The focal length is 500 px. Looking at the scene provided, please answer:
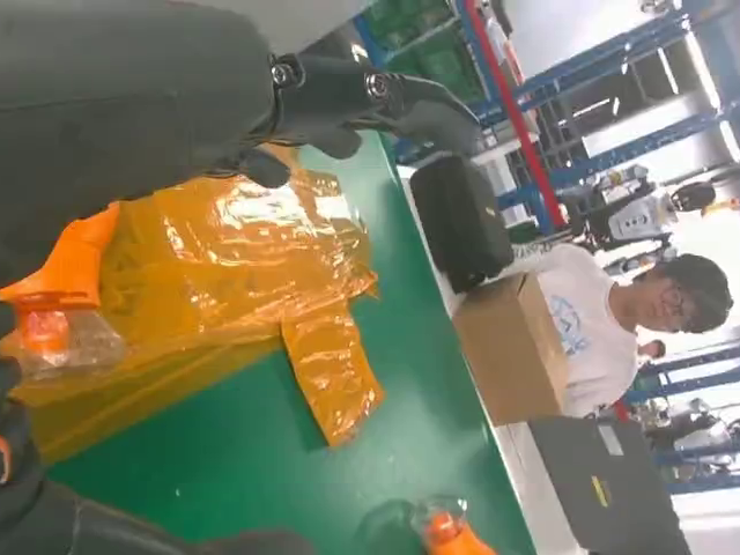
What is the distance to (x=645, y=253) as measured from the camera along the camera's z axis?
2.924m

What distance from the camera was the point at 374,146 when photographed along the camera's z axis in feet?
2.644

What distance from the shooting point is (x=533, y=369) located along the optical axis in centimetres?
81.7

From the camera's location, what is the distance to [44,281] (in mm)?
209

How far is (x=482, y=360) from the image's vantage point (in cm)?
84.6

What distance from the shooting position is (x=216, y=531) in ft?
1.041

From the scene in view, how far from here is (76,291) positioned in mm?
219
